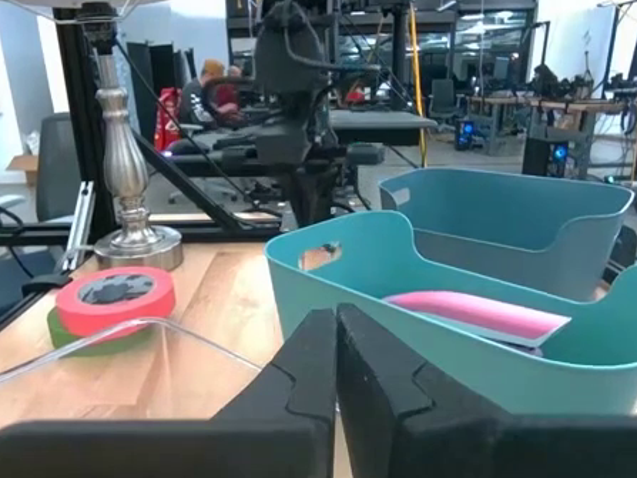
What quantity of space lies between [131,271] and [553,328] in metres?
0.42

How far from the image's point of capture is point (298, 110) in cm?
48.9

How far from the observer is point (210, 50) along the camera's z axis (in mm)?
5831

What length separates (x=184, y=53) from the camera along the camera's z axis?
590.9 centimetres

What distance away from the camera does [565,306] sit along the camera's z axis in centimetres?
38.5

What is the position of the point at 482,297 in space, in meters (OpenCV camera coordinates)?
(0.149, 0.053, 0.429)

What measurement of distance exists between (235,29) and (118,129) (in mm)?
5777

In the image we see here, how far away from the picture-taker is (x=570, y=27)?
501.8 centimetres

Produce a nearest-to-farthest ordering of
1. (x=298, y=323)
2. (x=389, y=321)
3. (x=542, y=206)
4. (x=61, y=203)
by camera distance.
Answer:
(x=389, y=321), (x=298, y=323), (x=542, y=206), (x=61, y=203)

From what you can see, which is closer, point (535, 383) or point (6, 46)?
point (535, 383)

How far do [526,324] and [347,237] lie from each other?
7.29 inches

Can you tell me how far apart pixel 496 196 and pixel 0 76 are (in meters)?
5.61

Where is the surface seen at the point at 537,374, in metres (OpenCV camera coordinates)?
(0.106, 0.066, 0.229)

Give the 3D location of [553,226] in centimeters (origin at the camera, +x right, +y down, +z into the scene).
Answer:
(31.1, -1.7, 63.0)

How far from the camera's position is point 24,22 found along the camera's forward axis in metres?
4.85

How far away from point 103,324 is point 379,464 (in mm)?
419

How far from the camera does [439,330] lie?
25.8 centimetres

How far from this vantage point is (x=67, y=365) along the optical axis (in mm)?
425

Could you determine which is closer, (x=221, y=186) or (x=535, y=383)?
(x=535, y=383)

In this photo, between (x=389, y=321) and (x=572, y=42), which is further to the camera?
(x=572, y=42)

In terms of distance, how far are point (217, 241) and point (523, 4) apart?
5596mm

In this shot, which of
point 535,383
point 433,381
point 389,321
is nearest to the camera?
point 433,381

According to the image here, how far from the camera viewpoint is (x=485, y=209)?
26.87 inches
